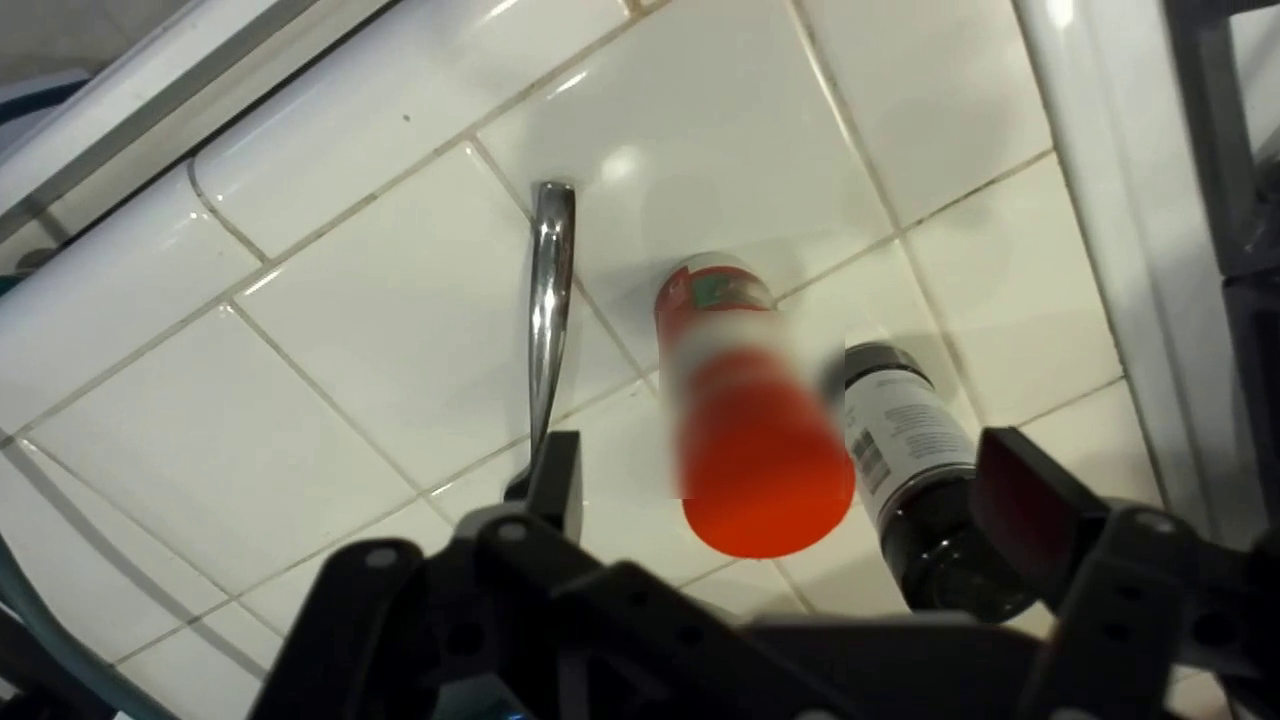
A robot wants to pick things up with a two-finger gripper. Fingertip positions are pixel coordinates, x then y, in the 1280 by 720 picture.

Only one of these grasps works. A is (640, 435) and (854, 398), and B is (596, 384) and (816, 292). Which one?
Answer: A

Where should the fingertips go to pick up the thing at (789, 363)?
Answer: [[636, 460], [864, 392]]

